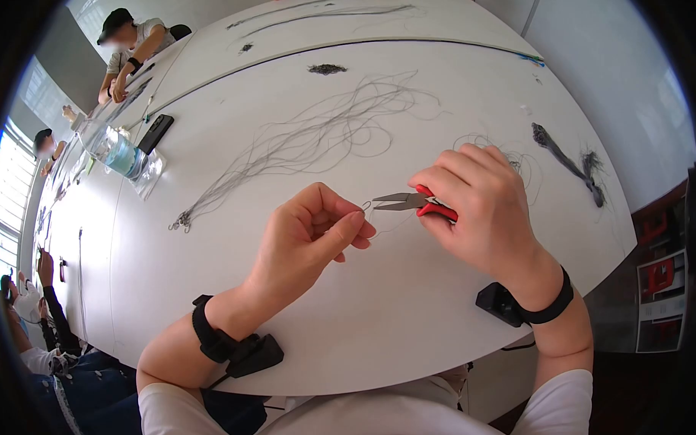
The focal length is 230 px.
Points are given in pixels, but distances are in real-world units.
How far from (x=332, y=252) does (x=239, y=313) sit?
3.77 inches

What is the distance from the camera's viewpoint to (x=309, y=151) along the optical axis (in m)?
0.31

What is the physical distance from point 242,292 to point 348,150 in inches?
8.84

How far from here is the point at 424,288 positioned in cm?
24.0

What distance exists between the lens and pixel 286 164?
0.31m

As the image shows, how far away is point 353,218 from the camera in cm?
19.4

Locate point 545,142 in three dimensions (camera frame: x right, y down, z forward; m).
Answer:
(0.363, -0.141, 0.298)

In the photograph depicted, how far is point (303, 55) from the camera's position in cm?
39.5

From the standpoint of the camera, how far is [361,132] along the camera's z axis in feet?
1.05

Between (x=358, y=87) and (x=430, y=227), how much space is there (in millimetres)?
286

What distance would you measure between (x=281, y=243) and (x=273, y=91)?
327 millimetres

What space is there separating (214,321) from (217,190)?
0.20m

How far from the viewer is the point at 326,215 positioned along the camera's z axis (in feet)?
0.71

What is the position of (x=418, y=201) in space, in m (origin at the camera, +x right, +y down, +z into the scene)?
(0.058, -0.013, 0.185)

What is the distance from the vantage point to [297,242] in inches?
7.12

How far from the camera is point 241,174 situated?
31.0 centimetres

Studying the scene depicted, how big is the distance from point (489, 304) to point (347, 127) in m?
0.30

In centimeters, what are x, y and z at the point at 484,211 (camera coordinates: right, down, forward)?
(9.3, -0.4, 13.9)
